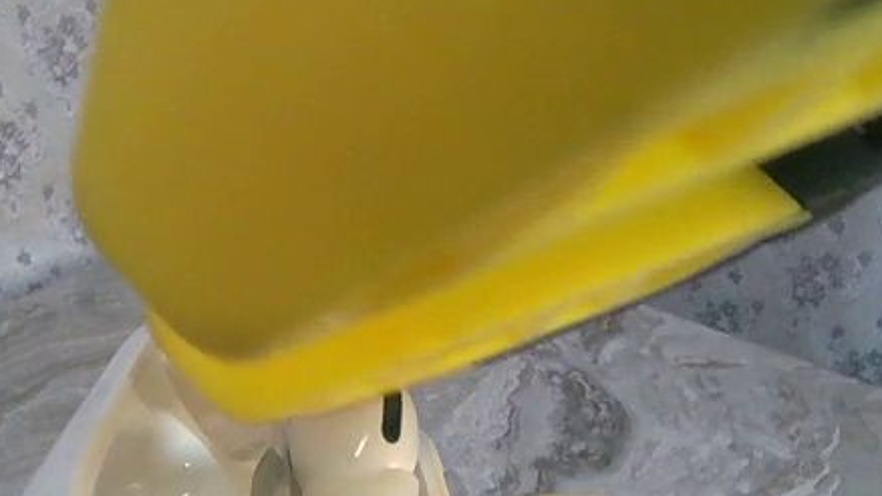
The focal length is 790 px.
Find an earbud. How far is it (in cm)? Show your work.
Location: (353, 456)
Edge pixels: (298, 485), (417, 454)
Size in the image = sqrt((417 - 298)^2 + (485 - 454)^2) = 123 px
Real size: about 1.3 cm
Depth = focal length * real size / size in the image = 790 * 1.3 / 123 = 8.3 cm
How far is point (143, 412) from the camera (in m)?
0.071
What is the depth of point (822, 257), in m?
0.610
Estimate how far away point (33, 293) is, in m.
0.591
